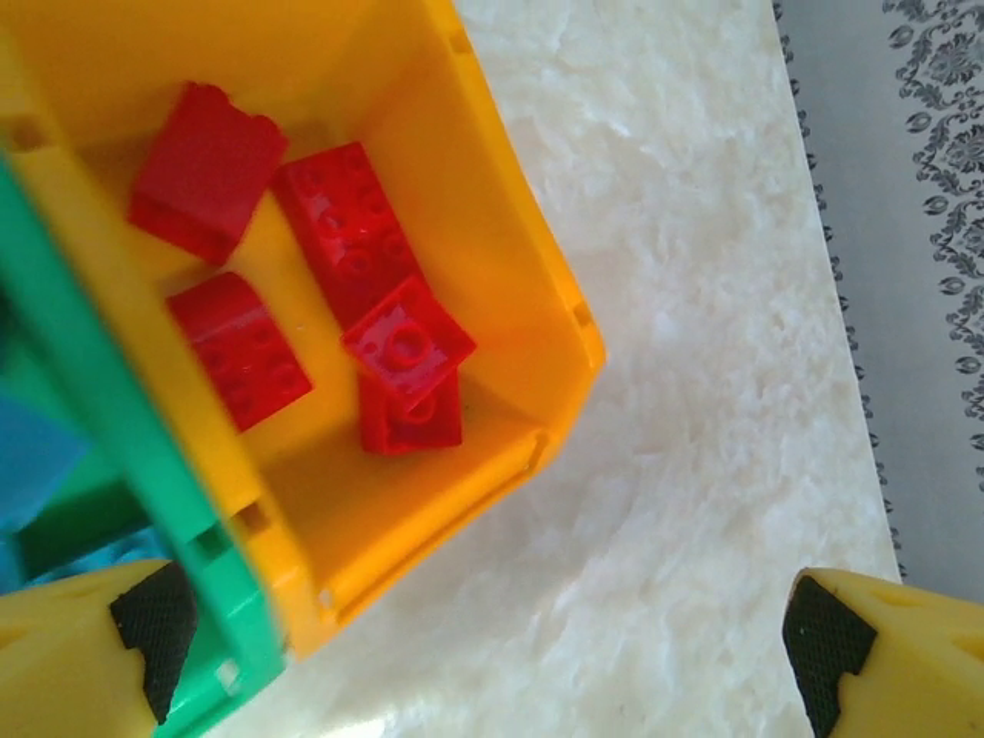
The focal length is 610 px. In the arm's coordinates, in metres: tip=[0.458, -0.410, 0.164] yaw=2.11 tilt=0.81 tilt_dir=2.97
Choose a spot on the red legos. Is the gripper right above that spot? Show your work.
Red legos: at (351, 231)
Going straight down, the gripper lands at: (256, 514)
Error right in the image ≈ 0.020 m
Error up in the image ≈ 0.098 m
Image right, in the arm's axes = (cos(yaw), sin(yaw)) = (cos(2.11), sin(2.11)) = (-0.513, 0.858)
Image up, in the arm's axes = (-sin(yaw), cos(yaw)) = (-0.858, -0.513)
Move = error right · image right + error up · image up = 0.020 · (-0.513, 0.858) + 0.098 · (-0.858, -0.513) = (-0.094, -0.033) m
Target = tip + move = (0.458, -0.410) + (-0.094, -0.033) = (0.364, -0.443) m
Distance to move = √((-0.094)² + (-0.033)²) = 0.100 m
Lined up (within 0.02 m)? 0.100 ≥ 0.02, so no
